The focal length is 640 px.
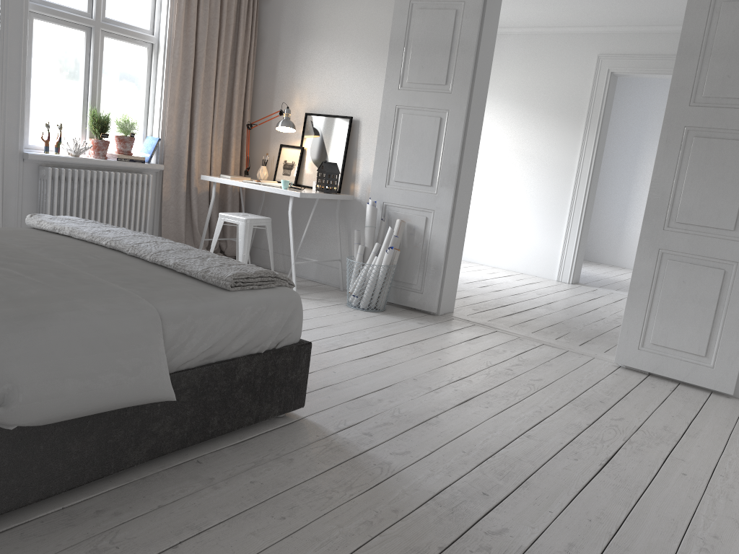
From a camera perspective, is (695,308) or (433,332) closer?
(695,308)

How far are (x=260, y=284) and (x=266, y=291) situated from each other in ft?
0.14

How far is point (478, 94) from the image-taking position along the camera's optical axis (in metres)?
4.58

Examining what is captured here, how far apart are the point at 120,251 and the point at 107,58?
110 inches

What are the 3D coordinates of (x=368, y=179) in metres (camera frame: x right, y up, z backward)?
(-0.01, 0.75, -5.09)

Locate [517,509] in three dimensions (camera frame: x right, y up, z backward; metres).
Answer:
(0.48, -0.77, -2.10)

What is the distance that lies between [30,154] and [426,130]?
272 centimetres

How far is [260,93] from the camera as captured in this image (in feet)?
18.7

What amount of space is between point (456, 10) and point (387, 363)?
2569 mm

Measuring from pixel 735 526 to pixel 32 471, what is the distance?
222 centimetres

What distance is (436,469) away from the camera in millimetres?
2307

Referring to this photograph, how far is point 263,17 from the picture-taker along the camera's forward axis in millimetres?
5621

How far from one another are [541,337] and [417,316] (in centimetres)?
89

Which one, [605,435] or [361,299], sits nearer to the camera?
[605,435]

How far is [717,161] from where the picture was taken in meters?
3.60

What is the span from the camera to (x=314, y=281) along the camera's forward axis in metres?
5.46

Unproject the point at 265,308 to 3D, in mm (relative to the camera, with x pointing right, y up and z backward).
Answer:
(-381, -123, -2341)

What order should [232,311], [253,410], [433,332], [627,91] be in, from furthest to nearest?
[627,91] → [433,332] → [253,410] → [232,311]

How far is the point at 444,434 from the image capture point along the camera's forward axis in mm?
2627

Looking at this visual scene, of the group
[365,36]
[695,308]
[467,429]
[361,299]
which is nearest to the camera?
[467,429]

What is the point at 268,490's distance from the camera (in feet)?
6.62

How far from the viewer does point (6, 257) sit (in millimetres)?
2047

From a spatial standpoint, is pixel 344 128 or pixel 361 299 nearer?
pixel 361 299
